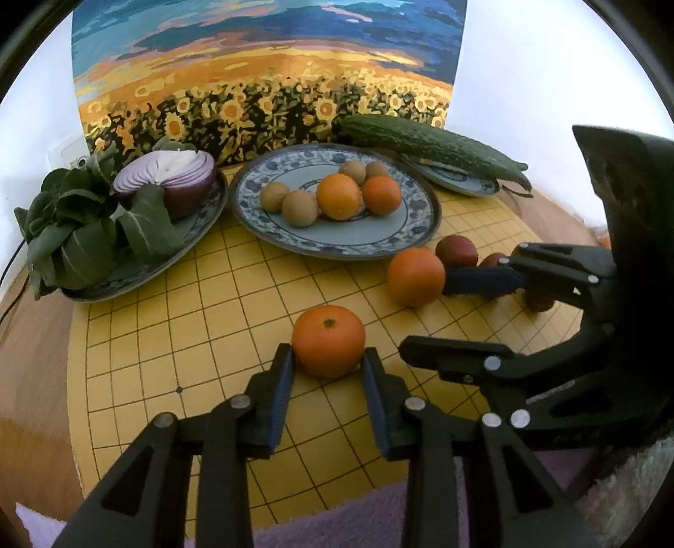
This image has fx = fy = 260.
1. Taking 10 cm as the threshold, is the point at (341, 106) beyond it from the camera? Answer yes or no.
Yes
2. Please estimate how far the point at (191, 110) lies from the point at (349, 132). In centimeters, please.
The vector from the point at (191, 110) to the point at (349, 132) has a length of 17 cm.
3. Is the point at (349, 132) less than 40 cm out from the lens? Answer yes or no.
Yes
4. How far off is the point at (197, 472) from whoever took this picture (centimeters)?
In camera coordinates, the point at (197, 472) has a depth of 9 cm.
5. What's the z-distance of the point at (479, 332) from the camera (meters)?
The estimated depth of the point at (479, 332) from the camera is 0.15 m.
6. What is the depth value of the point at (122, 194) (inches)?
The z-distance from the camera to the point at (122, 194) is 5 in.
